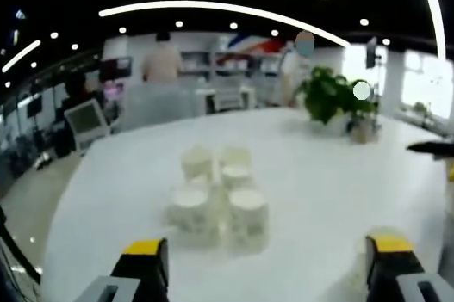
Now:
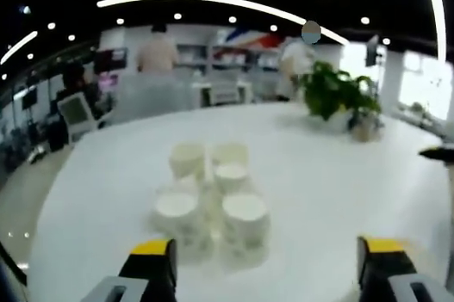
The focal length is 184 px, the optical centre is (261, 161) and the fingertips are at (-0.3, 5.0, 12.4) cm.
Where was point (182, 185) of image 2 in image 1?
[193, 185]
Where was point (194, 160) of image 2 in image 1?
[203, 163]
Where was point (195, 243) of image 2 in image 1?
[204, 233]
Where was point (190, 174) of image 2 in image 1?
[201, 175]
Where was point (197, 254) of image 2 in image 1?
[206, 244]
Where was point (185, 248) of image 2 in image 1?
[196, 237]
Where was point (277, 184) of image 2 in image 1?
[278, 184]
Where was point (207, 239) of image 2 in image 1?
[215, 230]
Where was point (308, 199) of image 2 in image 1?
[307, 197]
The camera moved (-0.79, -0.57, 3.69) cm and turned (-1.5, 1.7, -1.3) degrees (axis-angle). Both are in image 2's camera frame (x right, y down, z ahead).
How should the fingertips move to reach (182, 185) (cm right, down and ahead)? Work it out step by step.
Match in image 1: (193, 185)
Lens distortion: small
With the camera's turn undone = (193, 185) rotated by (1.5, -1.7, 1.3) degrees = (186, 179)
Parallax in y = 179 - 185 = -6 px, too small to triangulate
Estimated depth ≈ 23.1 cm
Right of the camera ≈ -10.7 cm
Down from the camera ≈ 3.2 cm
From the fingertips = (right, down, depth) - fingertips = (-10.7, 3.2, 23.1) - (-0.3, 5.0, 12.4) = (-10.4, -1.8, 10.7) cm
Between the fingers? no
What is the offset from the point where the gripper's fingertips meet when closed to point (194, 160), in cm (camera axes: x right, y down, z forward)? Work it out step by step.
Match in image 1: (203, 163)
Lens distortion: small
With the camera's turn undone = (203, 163) rotated by (1.5, -1.7, 1.3) degrees = (197, 157)
Parallax in x = 197 - 194 = 3 px, too small to triangulate
Estimated depth ≈ 28.3 cm
Right of the camera ≈ -10.8 cm
Down from the camera ≈ -0.2 cm
From the fingertips = (right, down, depth) - fingertips = (-10.8, -0.2, 28.3) - (-0.3, 5.0, 12.4) = (-10.5, -5.2, 15.9) cm
Between the fingers? no
